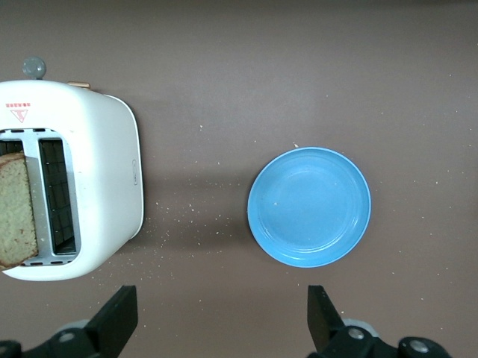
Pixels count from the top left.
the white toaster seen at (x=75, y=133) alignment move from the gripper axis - 162 mm left / 100 mm up
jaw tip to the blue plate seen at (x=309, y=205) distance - 339 mm
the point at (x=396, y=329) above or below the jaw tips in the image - below
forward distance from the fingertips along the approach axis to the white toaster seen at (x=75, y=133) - 143 mm
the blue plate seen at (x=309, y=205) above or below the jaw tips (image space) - above
